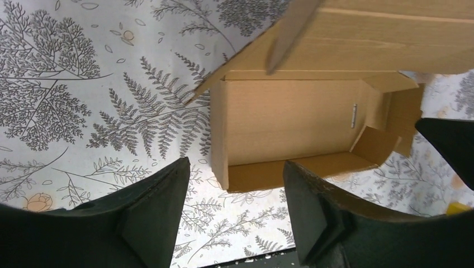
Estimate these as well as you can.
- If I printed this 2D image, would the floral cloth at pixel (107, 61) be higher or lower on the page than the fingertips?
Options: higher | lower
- higher
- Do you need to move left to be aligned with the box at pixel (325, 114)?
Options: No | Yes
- No
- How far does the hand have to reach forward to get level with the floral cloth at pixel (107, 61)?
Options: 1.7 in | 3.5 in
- 3.5 in
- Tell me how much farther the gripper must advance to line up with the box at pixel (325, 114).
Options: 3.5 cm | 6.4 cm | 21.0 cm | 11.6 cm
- 11.6 cm
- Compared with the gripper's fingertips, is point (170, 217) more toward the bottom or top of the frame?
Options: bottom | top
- bottom
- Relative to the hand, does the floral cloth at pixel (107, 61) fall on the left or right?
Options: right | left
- left
